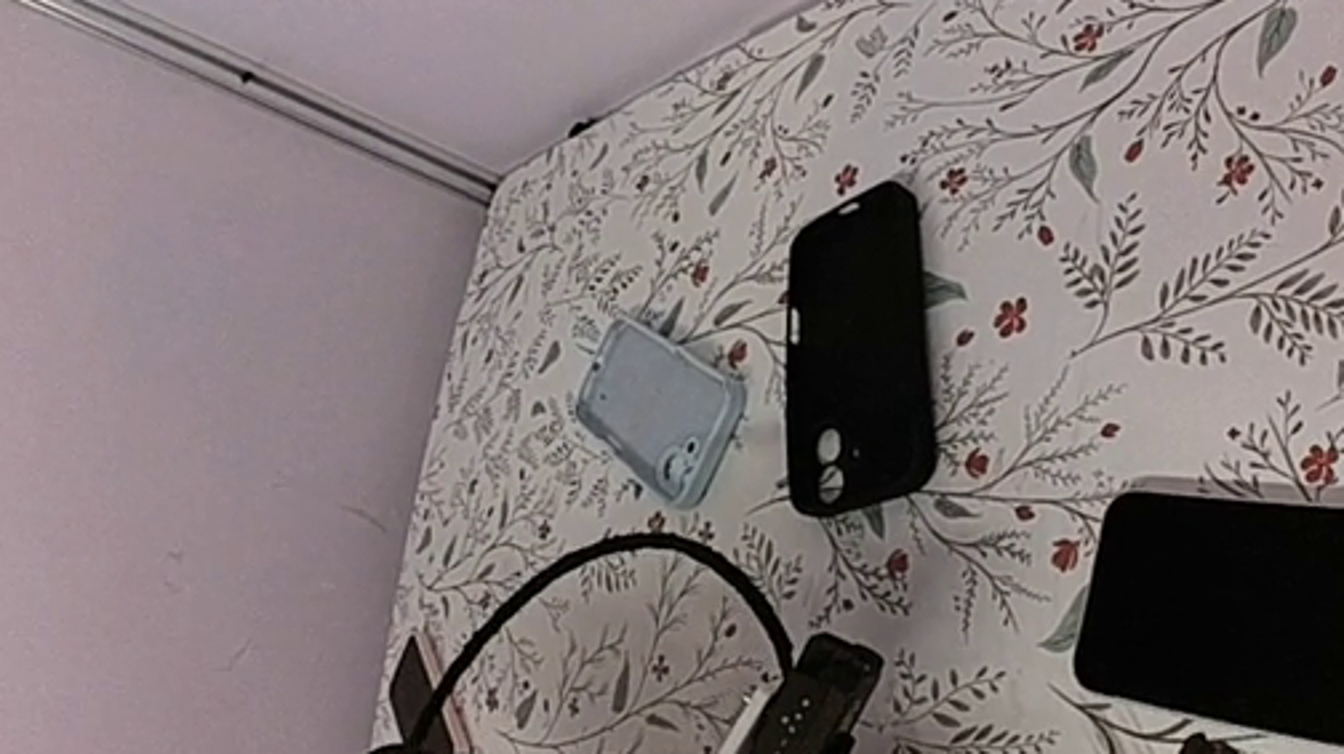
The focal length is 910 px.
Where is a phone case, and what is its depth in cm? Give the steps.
Position in the image: (662, 406)
Edge pixels: (627, 462), (690, 353)
Span in pixels = √((690 - 627)² + (462 - 353)²) = 126 px
Physical span ≈ 7.4 cm
Depth = focal length × physical span / span in pixels = 910 × 7.4 / 126 = 53.4 cm
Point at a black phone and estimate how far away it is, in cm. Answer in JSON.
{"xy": [1332, 624], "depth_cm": 22.6}
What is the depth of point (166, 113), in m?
0.682
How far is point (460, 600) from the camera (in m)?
0.640
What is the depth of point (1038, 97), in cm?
38.5
